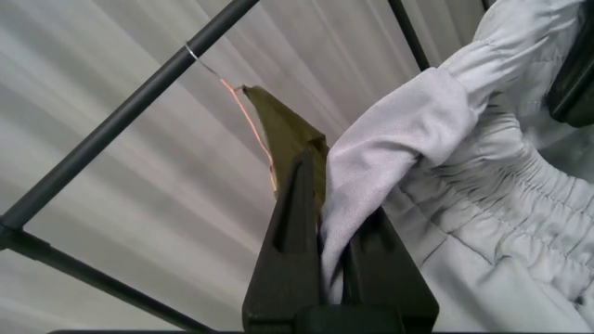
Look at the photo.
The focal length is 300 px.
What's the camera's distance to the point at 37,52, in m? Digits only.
0.708

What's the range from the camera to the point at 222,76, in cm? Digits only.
99.0

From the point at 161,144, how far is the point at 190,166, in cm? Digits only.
12.1

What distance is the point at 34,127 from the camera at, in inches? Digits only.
29.1

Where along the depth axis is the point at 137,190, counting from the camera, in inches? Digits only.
38.9

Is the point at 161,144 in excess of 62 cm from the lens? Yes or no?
Yes.

